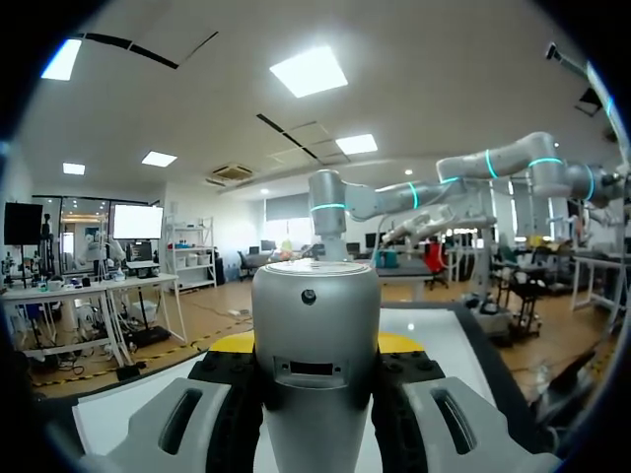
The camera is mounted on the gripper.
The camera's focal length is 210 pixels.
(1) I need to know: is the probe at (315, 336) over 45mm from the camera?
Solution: yep
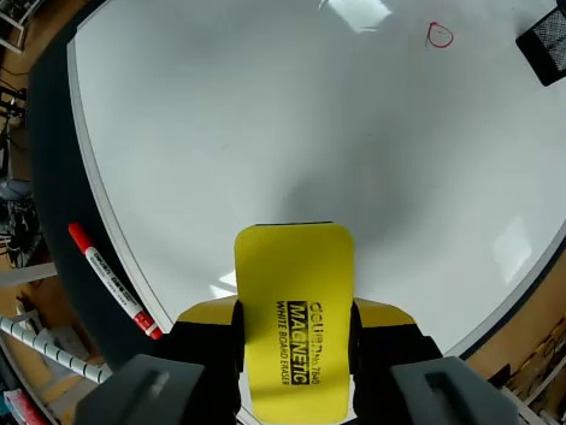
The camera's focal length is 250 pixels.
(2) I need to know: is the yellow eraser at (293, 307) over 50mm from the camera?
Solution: yep
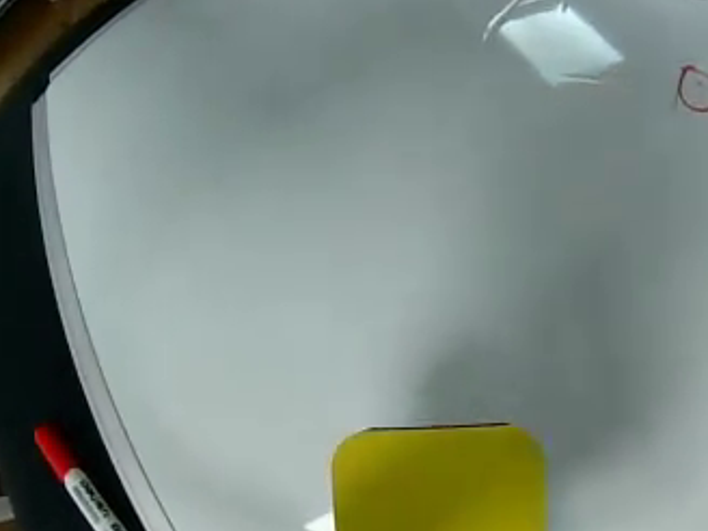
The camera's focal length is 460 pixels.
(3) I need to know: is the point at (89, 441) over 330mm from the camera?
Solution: nope
